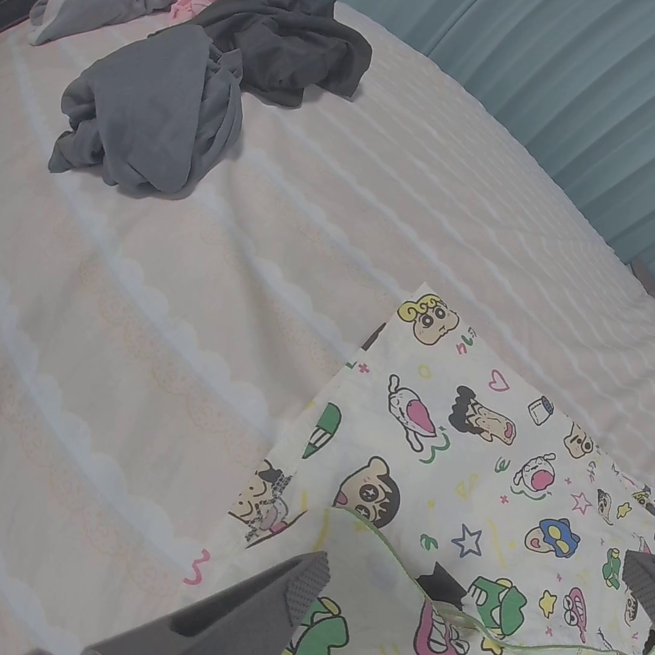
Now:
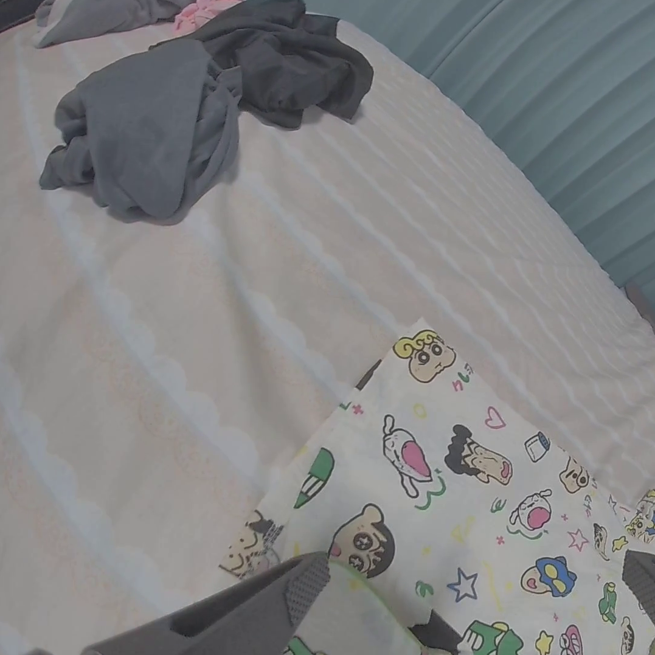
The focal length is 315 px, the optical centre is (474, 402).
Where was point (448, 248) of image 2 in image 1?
[450, 220]
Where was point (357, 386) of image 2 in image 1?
[363, 347]
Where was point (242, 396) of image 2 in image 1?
[253, 354]
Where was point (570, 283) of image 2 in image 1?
[574, 257]
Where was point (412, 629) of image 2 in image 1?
[417, 579]
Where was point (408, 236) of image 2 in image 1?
[410, 207]
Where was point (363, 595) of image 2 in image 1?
[369, 538]
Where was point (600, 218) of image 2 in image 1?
[603, 195]
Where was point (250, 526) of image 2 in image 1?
[259, 475]
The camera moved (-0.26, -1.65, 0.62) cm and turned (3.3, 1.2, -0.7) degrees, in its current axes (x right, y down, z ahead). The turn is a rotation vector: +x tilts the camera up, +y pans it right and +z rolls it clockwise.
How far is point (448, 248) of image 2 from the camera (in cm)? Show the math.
Match in image 1: (450, 220)
Lens distortion: too large to triangulate
Estimated depth ≈ 36.7 cm
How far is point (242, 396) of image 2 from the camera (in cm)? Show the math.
Match in image 1: (253, 354)
Lens distortion: too large to triangulate
Estimated depth ≈ 14.8 cm
